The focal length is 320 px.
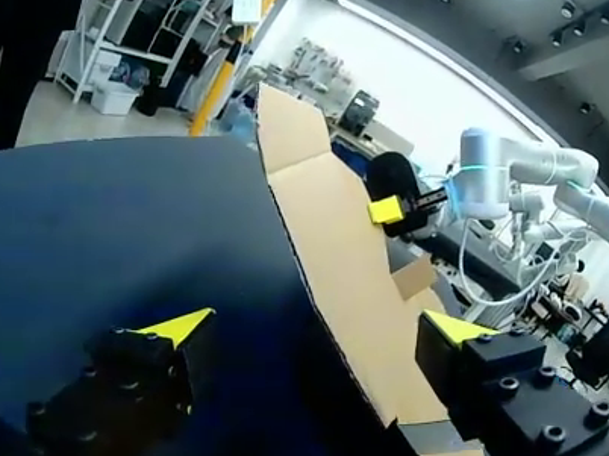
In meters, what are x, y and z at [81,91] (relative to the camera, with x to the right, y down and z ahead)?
(-1.971, -1.124, 2.098)

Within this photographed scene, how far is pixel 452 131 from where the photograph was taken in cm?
437.5

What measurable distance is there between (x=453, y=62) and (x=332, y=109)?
2046mm

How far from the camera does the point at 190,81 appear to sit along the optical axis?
3530 mm

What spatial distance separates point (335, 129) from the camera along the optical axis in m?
4.296

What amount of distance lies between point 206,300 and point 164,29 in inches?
143.82

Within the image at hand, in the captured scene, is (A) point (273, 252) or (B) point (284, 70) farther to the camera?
(B) point (284, 70)

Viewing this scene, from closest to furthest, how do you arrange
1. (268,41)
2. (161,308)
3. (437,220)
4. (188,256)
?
(161,308) → (188,256) → (437,220) → (268,41)

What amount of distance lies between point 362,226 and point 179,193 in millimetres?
259

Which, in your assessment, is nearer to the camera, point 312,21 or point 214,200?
point 214,200

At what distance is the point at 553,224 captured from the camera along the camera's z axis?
1204 mm

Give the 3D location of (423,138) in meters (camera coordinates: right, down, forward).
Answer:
(1.810, -1.345, 4.499)

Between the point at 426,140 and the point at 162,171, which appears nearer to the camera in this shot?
the point at 162,171

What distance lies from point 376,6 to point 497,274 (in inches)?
168.10

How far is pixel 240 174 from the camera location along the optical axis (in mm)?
595

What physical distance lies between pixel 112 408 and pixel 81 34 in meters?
3.313

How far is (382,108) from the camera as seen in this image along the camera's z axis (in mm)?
4543

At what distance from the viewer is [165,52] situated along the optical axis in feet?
9.776

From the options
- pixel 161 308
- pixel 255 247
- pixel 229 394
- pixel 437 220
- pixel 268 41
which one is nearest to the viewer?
pixel 229 394

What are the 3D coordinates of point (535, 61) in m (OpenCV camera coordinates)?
(3.018, -2.115, 2.941)

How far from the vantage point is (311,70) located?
464.4 cm

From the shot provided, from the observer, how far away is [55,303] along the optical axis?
0.172 metres

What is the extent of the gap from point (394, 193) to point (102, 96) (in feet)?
9.306
